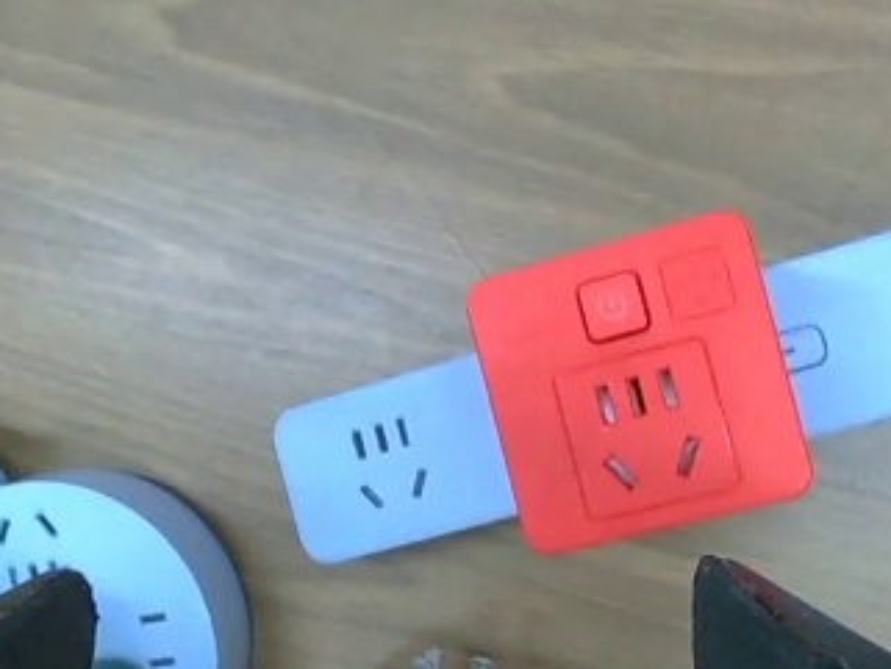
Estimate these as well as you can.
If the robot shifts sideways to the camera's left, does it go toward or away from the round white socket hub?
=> toward
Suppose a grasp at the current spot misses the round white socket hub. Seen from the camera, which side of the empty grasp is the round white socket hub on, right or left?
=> left
